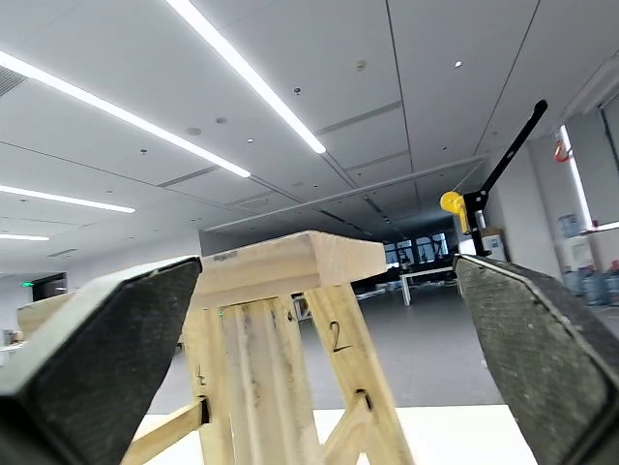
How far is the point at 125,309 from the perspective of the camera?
6.3cm

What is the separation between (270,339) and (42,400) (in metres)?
0.094

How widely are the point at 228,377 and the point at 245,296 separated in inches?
1.52

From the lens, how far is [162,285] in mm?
77

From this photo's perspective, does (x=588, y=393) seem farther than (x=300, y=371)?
No

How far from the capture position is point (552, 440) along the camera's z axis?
0.197ft

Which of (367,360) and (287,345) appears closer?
(287,345)

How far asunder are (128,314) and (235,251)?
0.070 metres

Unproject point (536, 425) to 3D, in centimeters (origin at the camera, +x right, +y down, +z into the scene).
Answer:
(4.8, 4.0, 6.5)

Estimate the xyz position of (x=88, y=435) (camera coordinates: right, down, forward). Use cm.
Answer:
(-4.1, 3.4, 5.2)

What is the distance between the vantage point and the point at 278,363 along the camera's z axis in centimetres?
13.3

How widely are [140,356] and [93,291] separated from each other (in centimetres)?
1.8

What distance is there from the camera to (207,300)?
133 mm

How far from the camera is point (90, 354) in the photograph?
0.175 feet

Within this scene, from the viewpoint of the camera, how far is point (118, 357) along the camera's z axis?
0.197 feet

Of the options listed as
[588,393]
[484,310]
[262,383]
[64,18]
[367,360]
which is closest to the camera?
[588,393]

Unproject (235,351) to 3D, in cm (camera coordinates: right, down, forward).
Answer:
(-3.9, 4.8, 13.4)

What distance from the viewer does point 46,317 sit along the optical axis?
7.01 inches

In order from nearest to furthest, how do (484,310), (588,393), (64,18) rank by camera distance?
(588,393)
(484,310)
(64,18)

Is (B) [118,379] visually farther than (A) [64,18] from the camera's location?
No

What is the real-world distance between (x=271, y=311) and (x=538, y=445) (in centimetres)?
10.2

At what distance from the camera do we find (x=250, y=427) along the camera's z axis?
0.429ft
